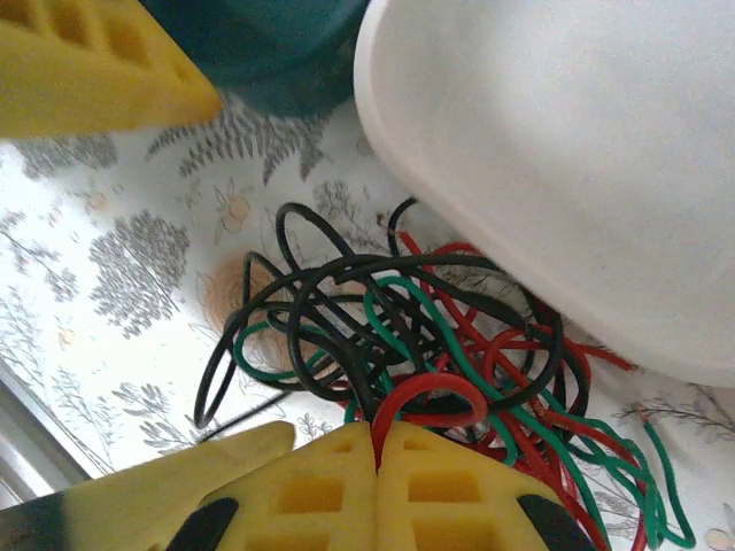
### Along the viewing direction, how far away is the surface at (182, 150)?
Looks like 22 centimetres.

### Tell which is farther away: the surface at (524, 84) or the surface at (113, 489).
the surface at (524, 84)

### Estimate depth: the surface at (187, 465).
Depth: 11 centimetres.

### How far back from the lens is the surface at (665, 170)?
It's roughly 18 centimetres from the lens.

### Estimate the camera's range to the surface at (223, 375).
It's 21 centimetres away.

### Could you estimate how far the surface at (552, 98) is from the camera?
Its depth is about 19 centimetres.

